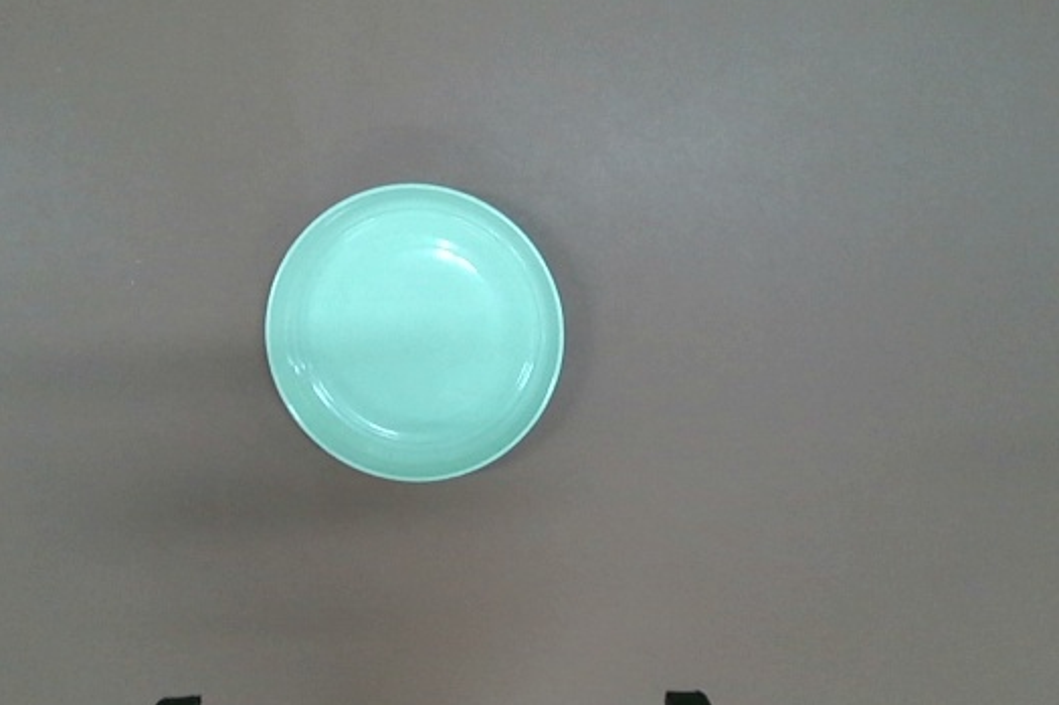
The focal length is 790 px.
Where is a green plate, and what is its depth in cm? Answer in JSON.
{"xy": [411, 310], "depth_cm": 53.5}
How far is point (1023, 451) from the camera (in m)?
0.553
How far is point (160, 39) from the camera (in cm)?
50.0
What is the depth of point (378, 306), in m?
0.535
